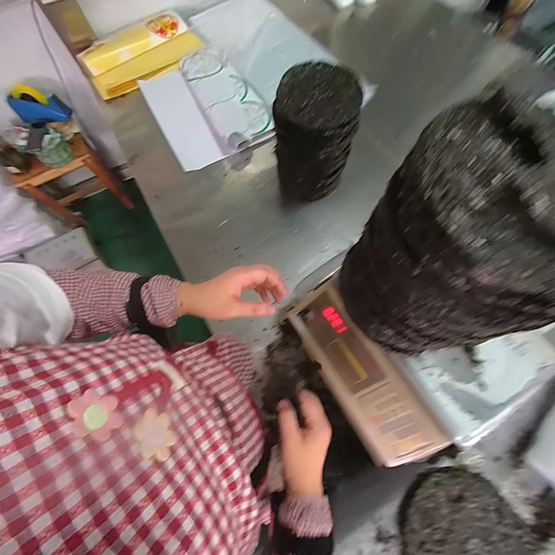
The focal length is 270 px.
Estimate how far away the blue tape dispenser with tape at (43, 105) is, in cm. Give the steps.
Edge pixels: (6, 95), (71, 119)
Actual size: about 29.6 cm
Size in the image = sqrt((71 - 6)^2 + (119 - 95)^2) = 69 px
Depth = focal length * actual size / size in the image = 270 * 29.6 / 69 = 115.8 cm
